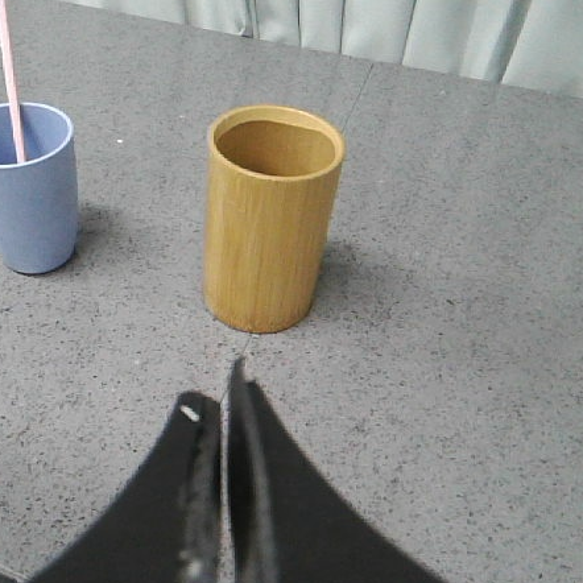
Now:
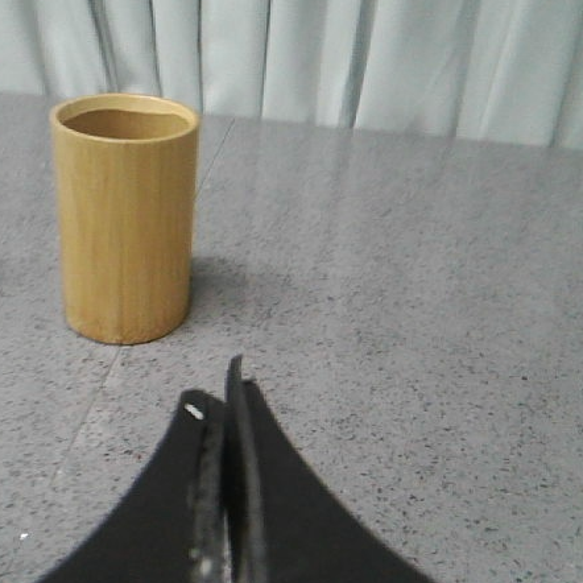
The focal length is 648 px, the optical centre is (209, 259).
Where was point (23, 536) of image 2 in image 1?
hidden
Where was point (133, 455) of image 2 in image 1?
hidden
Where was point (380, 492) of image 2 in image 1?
[471, 516]
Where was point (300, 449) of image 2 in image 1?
[404, 461]
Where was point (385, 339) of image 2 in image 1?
[498, 355]
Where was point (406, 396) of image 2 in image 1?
[510, 421]
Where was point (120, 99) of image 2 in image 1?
[269, 111]
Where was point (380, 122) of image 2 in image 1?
[531, 80]
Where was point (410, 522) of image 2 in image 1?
[494, 549]
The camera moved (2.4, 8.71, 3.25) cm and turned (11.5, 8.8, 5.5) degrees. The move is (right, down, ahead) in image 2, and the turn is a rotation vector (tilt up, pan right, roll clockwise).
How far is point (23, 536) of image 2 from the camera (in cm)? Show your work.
In image 1: hidden, so can't triangulate
Depth ≈ 27.9 cm
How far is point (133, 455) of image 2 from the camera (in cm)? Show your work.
In image 1: hidden, so can't triangulate
Depth ≈ 31.9 cm
